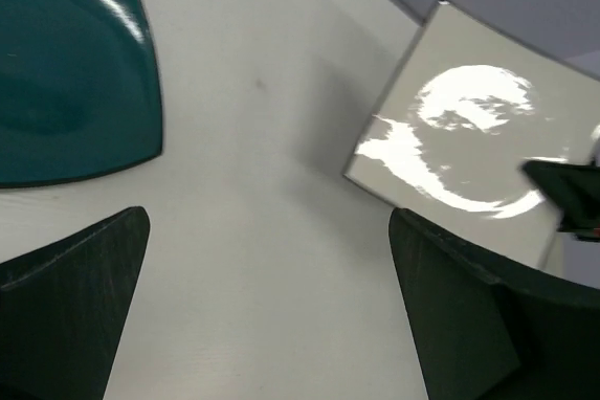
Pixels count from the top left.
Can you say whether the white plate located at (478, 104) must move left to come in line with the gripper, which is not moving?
Yes.
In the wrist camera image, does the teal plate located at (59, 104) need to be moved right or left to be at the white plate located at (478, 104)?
Right.
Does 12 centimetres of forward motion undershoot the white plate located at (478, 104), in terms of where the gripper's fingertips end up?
Yes.
